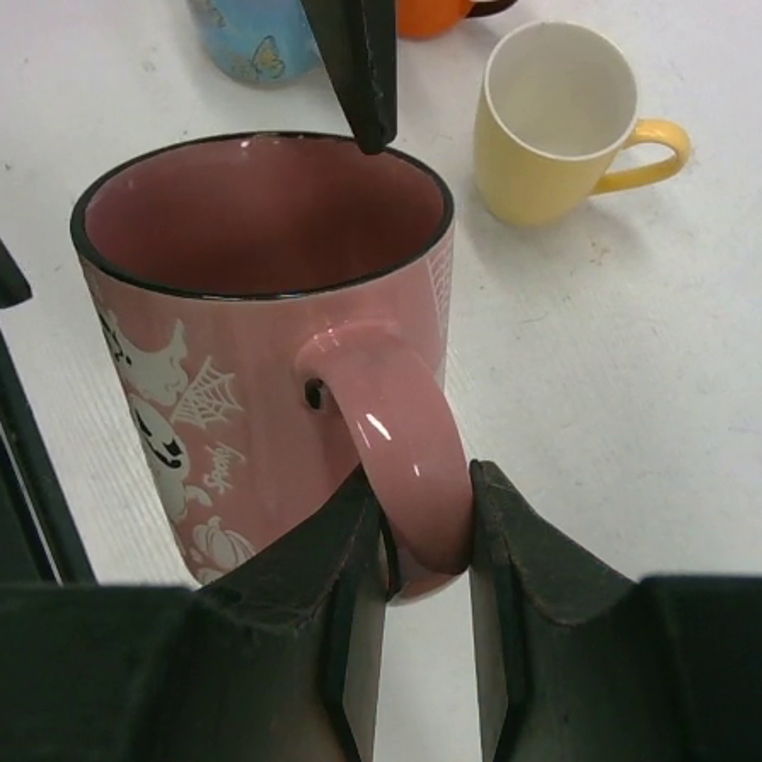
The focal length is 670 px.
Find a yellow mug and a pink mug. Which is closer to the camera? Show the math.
Yellow mug: at (558, 120), depth ~ 39.6 cm
Pink mug: at (266, 270), depth ~ 19.6 cm
Compare the depths: 19.6 < 39.6
Closer to the camera: pink mug
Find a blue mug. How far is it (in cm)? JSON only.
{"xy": [254, 28], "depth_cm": 37.4}
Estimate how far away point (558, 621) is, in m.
0.060
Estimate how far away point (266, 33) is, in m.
0.380
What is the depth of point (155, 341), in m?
0.132
